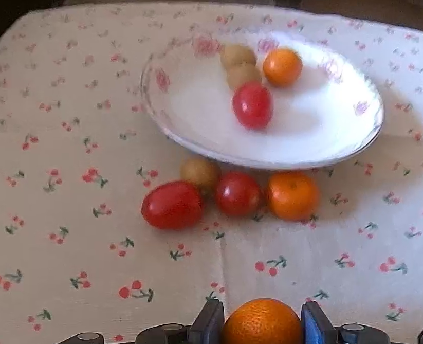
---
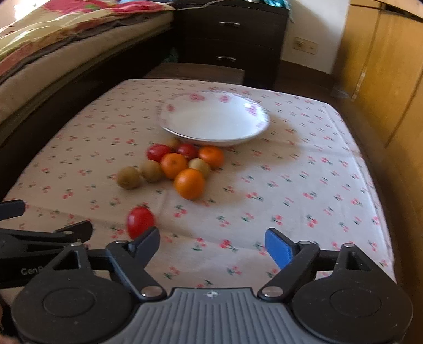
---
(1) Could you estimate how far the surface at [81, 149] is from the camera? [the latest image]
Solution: 11.4 inches
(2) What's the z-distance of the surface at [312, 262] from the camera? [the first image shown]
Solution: 8.7 inches
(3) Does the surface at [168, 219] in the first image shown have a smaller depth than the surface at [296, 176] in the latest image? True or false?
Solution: True
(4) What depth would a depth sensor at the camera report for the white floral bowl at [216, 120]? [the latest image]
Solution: 14.0 inches
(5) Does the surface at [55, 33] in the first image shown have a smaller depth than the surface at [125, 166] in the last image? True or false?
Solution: False
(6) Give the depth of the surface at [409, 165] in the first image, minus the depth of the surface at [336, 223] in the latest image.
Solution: 2.3 inches
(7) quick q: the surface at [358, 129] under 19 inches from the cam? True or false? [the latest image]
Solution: False
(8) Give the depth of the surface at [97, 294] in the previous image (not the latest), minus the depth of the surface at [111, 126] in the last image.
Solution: -5.4 inches
